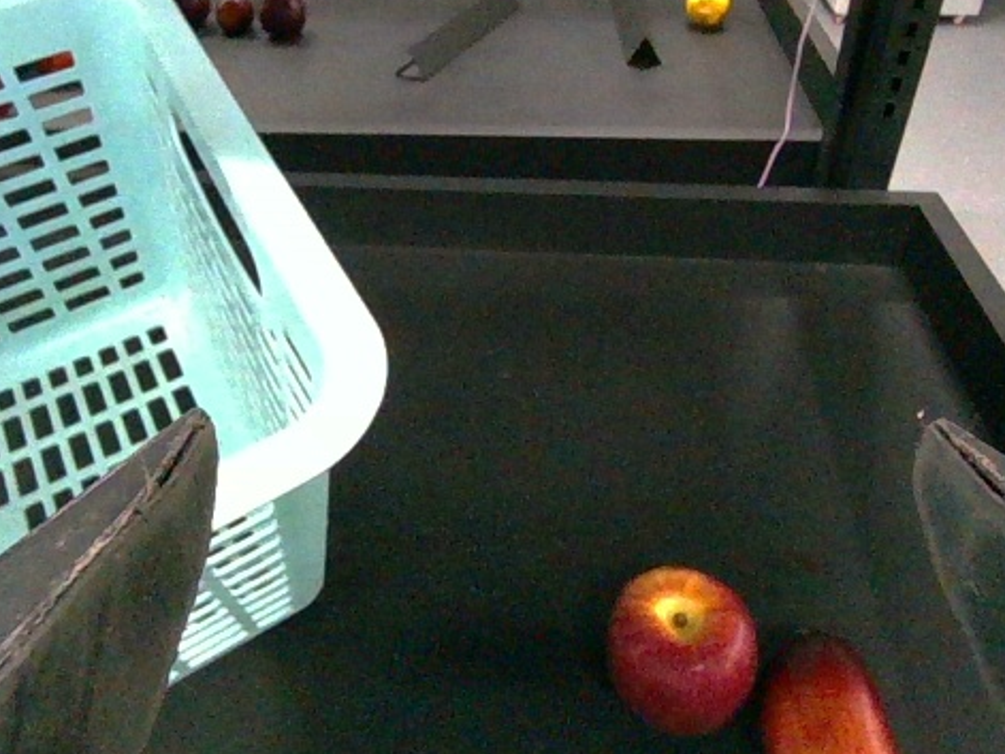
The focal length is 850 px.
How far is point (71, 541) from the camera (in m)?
0.075
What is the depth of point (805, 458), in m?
0.623
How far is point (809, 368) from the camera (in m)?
0.705
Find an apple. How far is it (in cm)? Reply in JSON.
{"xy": [679, 648], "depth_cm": 44.5}
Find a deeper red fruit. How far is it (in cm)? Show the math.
Location: (826, 703)
Opposite edges: (764, 697), (878, 697)
Size in pixels = 878 - 764 = 114 px
True size ~ 5.7 cm
Depth = focal length * true size / size in pixels = 850 * 5.7 / 114 = 42.5 cm
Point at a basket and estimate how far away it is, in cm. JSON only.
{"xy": [24, 225], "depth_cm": 42.2}
